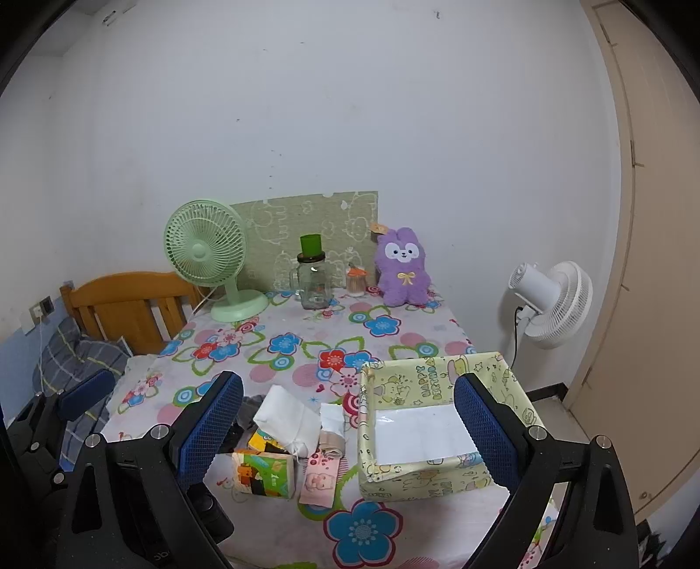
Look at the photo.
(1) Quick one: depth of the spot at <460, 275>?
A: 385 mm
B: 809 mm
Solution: B: 809 mm
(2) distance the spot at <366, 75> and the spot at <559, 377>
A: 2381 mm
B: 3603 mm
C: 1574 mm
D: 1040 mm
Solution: C: 1574 mm
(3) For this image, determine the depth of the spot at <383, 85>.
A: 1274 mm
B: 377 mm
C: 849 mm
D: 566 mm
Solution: D: 566 mm
